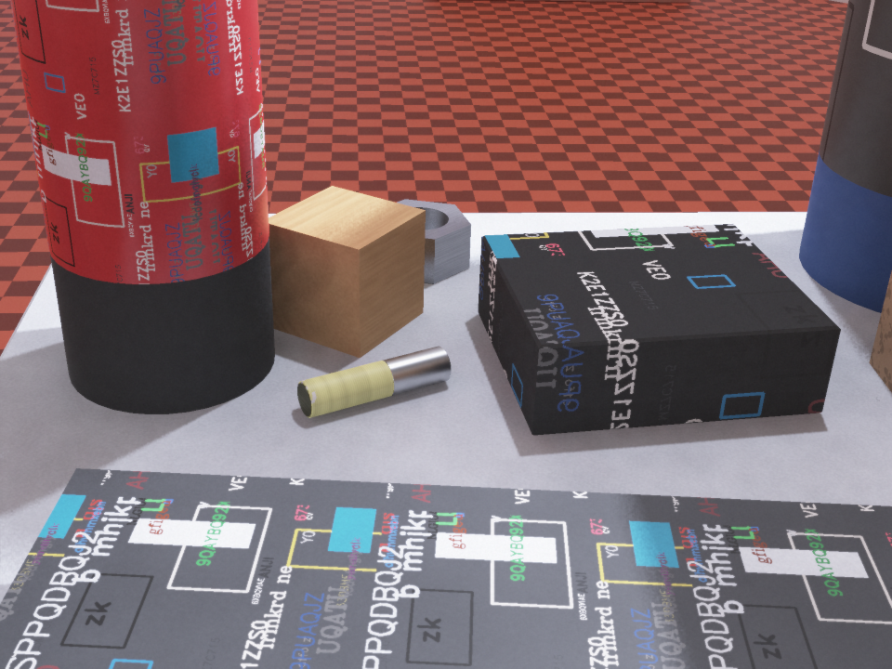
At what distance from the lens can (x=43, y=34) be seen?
10.33 inches

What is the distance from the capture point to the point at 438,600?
0.695 feet

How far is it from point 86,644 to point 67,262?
125mm

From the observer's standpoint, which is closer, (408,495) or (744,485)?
(408,495)

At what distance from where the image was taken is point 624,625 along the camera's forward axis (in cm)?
20.7

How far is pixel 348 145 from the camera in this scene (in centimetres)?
230.7

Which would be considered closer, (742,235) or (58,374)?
(58,374)

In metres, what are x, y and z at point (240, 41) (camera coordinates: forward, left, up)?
(0.276, 0.051, 0.073)

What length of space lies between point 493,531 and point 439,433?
0.07 meters

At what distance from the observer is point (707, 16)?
3.45 meters

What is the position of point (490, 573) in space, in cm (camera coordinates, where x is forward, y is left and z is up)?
(21.9, -0.9, -4.7)

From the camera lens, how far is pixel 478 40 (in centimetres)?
310.2

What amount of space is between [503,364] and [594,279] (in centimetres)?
3.7

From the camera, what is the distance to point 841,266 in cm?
38.1

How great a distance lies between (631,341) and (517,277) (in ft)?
0.15

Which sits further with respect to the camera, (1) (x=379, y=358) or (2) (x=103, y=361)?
(1) (x=379, y=358)

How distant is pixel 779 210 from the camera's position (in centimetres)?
206.1

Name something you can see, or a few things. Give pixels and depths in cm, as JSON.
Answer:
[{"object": "cube", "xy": [347, 268], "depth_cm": 32.6}]
